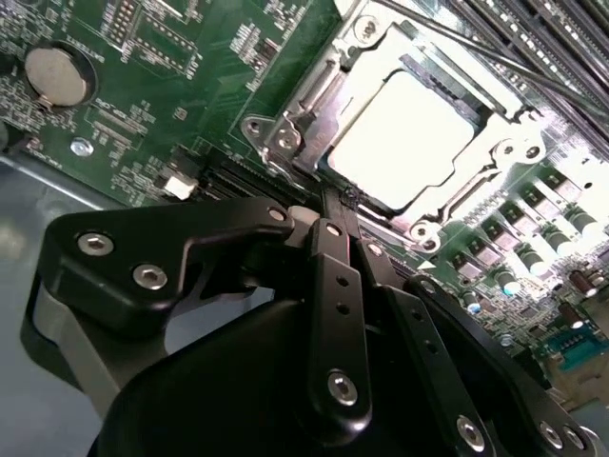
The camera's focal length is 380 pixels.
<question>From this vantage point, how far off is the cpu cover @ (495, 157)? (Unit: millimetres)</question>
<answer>143 millimetres</answer>
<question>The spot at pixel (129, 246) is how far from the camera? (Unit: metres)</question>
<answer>0.075 metres</answer>
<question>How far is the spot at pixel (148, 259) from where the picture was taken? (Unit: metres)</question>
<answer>0.074 metres</answer>
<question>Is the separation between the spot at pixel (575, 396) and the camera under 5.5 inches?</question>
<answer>no</answer>
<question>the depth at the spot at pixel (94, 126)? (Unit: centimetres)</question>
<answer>14.5 centimetres</answer>
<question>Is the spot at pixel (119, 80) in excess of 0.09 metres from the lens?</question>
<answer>yes</answer>
